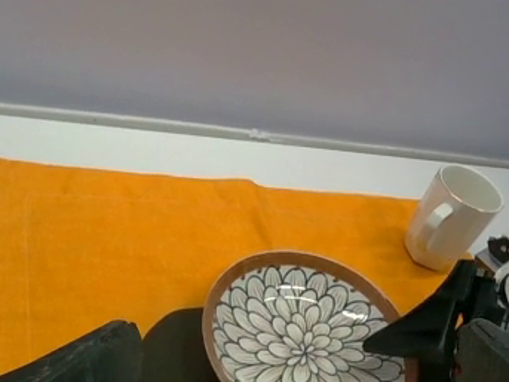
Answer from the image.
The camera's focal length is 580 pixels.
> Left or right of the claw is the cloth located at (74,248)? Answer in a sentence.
The answer is left.
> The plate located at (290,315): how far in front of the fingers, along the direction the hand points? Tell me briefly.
Around 23.5 centimeters forward.
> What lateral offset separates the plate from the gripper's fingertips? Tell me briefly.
2.4 centimeters left to line up with the plate.
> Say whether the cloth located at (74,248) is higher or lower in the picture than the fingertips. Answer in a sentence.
The cloth located at (74,248) is higher in the picture.
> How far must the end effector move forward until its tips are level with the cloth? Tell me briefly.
Estimated 26.2 centimeters.
